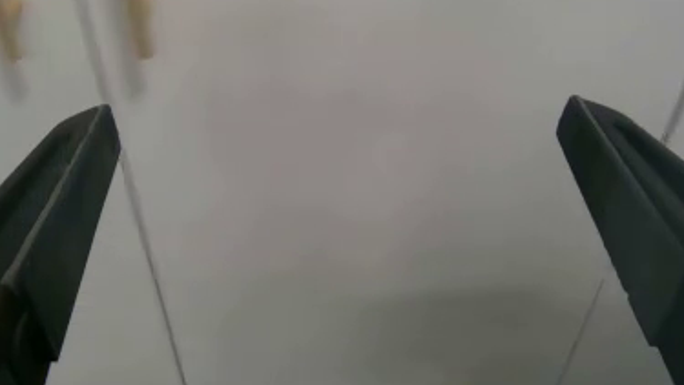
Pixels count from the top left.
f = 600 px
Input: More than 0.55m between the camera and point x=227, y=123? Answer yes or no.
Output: no
